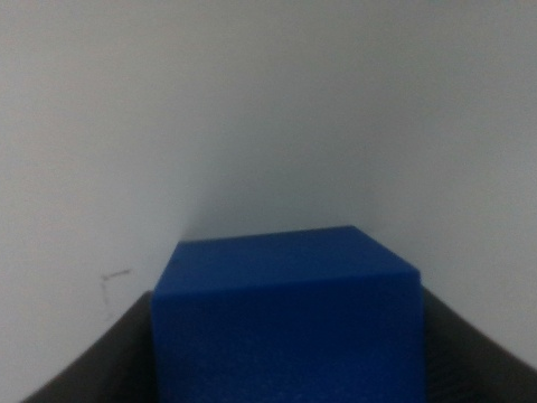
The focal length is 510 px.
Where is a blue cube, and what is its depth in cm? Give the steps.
Pixel: (288, 309)
Edge pixels: (151, 314), (422, 314)
Apparent size = 422 - 151 = 271 px
Physical size ≈ 5.2 cm
Distance = focal length · physical size / apparent size = 510 · 5.2 / 271 = 9.8 cm
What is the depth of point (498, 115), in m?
0.138
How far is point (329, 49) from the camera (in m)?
0.132
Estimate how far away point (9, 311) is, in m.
0.130
